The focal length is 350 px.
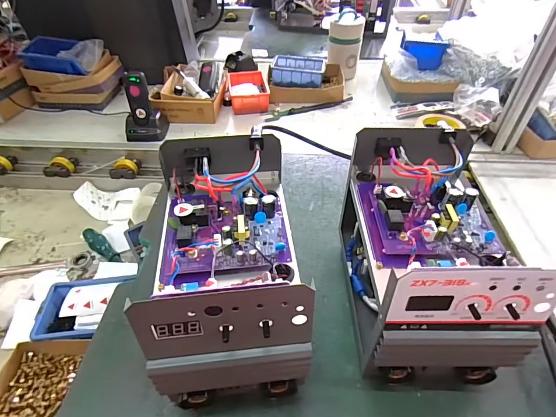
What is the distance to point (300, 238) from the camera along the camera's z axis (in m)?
0.57

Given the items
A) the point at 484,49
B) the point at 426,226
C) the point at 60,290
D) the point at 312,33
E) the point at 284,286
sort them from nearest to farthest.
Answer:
the point at 284,286 → the point at 426,226 → the point at 60,290 → the point at 484,49 → the point at 312,33

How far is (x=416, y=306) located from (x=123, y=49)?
3.218 ft

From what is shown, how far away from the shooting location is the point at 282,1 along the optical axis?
133.1cm

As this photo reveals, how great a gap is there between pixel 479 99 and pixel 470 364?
2.010ft

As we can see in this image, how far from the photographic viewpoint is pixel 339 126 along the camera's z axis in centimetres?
83.4

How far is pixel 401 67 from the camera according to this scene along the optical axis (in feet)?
2.87

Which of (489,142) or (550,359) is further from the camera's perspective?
(489,142)

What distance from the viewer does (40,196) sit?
2.541 feet

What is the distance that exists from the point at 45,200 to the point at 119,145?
0.20 meters

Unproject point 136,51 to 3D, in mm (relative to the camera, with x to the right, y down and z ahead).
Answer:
(-387, -429, 949)

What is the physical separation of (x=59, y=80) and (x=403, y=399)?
0.96m

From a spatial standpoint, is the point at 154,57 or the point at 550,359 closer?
the point at 550,359

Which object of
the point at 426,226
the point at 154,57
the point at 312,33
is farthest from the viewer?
the point at 312,33

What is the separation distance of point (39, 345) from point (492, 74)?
104.5cm

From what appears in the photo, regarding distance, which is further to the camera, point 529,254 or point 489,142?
point 489,142

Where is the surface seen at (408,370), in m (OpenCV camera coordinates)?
(0.141, 0.175, 0.375)

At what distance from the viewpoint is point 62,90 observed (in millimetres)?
852

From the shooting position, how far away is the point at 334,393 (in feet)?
1.32

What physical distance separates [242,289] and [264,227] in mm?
118

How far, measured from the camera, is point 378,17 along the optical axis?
1257 mm

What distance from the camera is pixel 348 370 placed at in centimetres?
42.0

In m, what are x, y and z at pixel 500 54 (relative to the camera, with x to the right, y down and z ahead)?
(0.524, -0.363, 0.819)
